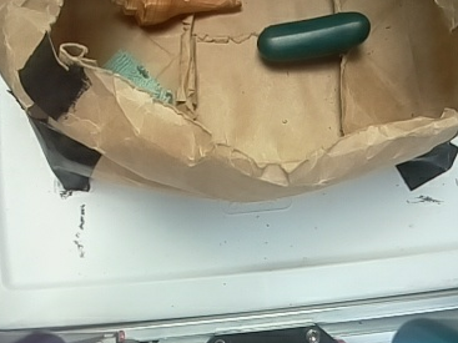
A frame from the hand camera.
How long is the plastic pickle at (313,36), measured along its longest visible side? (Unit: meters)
0.072m or so.
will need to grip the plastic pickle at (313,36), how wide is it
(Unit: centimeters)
Around 2.8cm, I'd say.
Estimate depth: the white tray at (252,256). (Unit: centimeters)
It's 27.9cm away.
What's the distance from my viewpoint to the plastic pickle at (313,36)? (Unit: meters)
It's about 0.266m away.
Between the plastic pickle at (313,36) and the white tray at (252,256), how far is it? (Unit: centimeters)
About 15.0cm apart.
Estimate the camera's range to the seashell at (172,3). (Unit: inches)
The seashell at (172,3) sits about 10.6in away.
